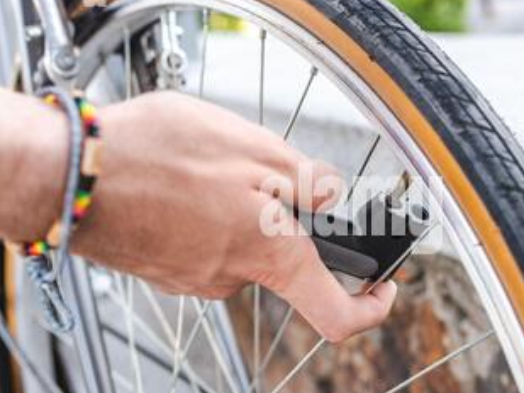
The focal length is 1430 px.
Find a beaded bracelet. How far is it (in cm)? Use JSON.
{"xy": [70, 205], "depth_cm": 66.9}
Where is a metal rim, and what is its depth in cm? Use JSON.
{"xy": [394, 136], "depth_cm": 75.8}
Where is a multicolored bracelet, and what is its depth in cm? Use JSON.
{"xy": [82, 178], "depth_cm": 67.1}
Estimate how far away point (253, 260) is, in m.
0.723
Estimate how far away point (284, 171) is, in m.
0.727
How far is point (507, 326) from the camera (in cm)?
72.3
